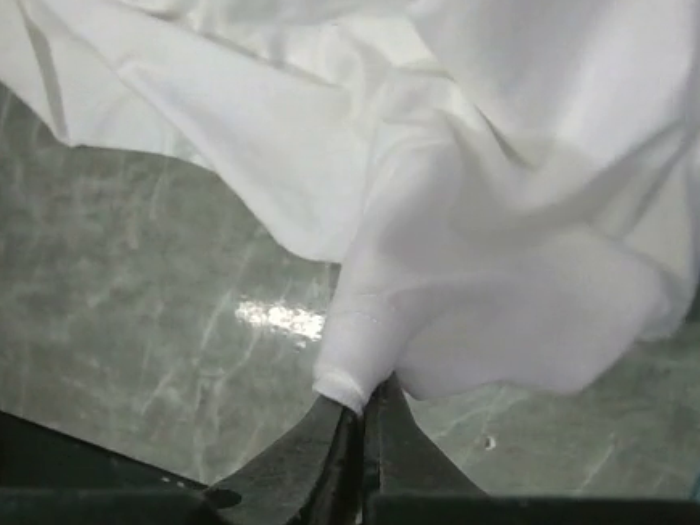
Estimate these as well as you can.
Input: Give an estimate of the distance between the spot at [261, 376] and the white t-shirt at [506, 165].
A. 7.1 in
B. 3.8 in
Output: A. 7.1 in
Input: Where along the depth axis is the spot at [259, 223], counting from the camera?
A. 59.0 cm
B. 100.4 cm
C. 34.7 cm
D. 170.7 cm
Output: C. 34.7 cm
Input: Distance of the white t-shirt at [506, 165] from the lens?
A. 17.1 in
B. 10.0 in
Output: B. 10.0 in
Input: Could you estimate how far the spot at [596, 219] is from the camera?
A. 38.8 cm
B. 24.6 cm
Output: B. 24.6 cm
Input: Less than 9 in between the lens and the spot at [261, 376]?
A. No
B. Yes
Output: A. No
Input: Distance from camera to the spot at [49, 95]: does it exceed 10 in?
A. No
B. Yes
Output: B. Yes
